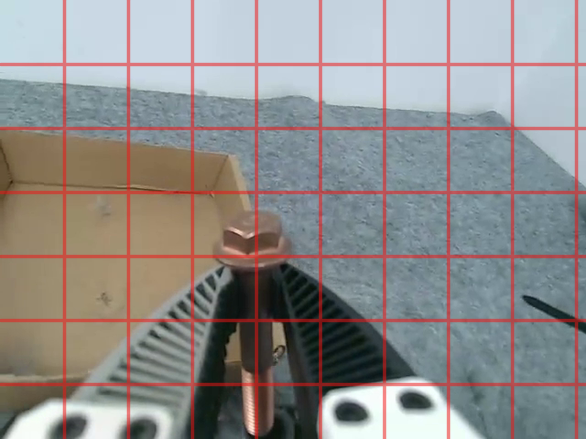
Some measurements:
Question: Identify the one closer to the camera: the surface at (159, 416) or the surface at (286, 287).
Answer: The surface at (159, 416)

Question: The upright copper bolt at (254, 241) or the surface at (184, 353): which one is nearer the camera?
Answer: The surface at (184, 353)

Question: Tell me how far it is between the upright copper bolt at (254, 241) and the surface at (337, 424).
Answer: About 2.2 inches

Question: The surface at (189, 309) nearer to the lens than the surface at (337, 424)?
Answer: No

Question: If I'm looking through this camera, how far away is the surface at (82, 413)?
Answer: About 2.7 inches

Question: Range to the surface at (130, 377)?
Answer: About 3.2 inches

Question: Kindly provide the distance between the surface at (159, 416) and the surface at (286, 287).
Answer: About 2.1 inches

